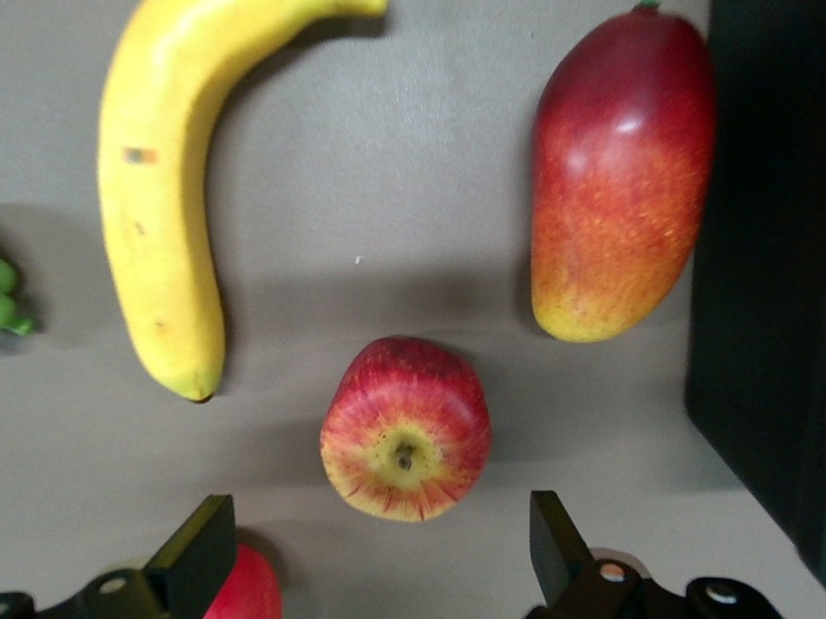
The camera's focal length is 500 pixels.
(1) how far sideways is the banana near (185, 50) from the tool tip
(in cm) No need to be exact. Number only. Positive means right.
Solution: -7
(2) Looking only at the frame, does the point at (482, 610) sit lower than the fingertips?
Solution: yes
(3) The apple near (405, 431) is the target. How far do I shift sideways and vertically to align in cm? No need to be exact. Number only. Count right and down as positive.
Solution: +1, -2
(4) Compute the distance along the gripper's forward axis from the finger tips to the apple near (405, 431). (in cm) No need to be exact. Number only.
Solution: 2
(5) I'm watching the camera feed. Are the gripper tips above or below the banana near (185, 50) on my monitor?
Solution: below
